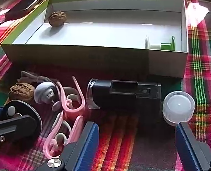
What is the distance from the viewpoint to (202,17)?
0.257 meters

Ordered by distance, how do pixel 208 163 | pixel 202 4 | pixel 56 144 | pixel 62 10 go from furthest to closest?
1. pixel 62 10
2. pixel 202 4
3. pixel 56 144
4. pixel 208 163

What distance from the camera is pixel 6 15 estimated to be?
37.7cm

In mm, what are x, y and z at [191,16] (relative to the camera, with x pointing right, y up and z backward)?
(135, 111, -262)

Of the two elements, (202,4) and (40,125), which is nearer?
(40,125)

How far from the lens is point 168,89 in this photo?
178 mm

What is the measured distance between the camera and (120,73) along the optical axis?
0.665ft

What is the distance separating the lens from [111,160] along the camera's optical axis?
0.143 m

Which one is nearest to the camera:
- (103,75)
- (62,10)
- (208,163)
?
(208,163)

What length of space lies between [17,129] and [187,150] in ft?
0.429

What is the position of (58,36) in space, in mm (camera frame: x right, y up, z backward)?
(-74, 75, -276)

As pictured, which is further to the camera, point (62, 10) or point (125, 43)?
point (62, 10)

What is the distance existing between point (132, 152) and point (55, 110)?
0.278 ft

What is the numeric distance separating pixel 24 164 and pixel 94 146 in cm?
9.1

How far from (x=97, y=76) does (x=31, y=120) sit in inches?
3.37

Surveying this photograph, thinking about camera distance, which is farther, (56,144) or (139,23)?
(139,23)

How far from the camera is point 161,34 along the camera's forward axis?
236 millimetres

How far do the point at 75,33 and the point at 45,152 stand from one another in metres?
0.187

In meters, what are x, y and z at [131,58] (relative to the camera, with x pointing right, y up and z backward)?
(0.025, 0.027, -0.182)

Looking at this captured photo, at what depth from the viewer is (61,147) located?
14.7 centimetres

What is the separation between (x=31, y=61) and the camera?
9.40 inches

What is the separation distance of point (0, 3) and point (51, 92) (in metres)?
0.516

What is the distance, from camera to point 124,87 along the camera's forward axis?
161mm
